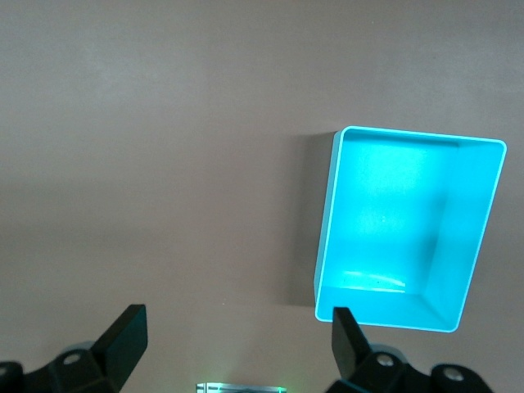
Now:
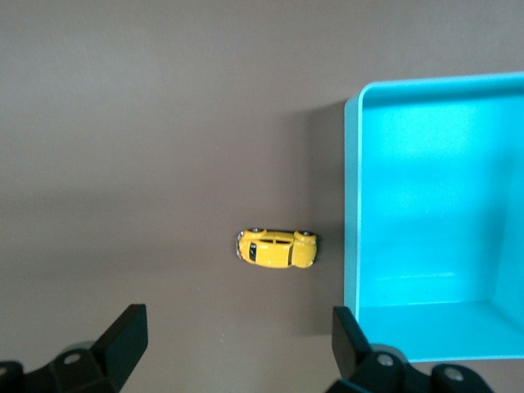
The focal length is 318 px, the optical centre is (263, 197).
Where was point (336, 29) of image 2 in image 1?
[334, 83]
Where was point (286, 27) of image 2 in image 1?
[300, 76]
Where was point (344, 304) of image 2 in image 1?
[314, 283]
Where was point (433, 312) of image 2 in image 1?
[379, 297]
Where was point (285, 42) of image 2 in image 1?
[297, 86]
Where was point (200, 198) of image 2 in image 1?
[219, 188]
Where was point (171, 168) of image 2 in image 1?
[202, 163]
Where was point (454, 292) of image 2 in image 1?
[397, 285]
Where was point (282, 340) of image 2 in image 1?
[264, 305]
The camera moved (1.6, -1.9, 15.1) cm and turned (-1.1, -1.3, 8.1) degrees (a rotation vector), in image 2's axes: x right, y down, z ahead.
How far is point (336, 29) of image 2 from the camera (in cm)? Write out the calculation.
In image 1: (334, 83)
Lens distortion: small
With the camera's turn undone = (334, 83) rotated by (1.1, 1.3, -8.1) degrees = (325, 66)
Parallax in y = 66 − 29 = 37 px
Pixels from centre = 66 − 197 = -131 px
Depth = (focal length × move down − pixels from centre × move ahead) / parallax = (318 × (-1.9) − (-131) × 15.1) / 37 = (-604.2 − (-1978.1)) / 37 = 1373.9 / 37 = 37.1 cm
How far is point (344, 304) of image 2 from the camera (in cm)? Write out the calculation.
In image 1: (314, 283)
Lens distortion: small
With the camera's turn undone = (314, 283) rotated by (1.1, 1.3, -8.1) degrees = (332, 268)
Parallax in y = 268 − 304 = -36 px
Pixels from centre = 268 − 197 = 71 px
Depth = (focal length × move down − pixels from centre × move ahead) / parallax = (318 × (-1.9) − 71 × 15.1) / (-36) = (-604.2 − 1072.1) / (-36) = -1676.3 / (-36) = 46.6 cm
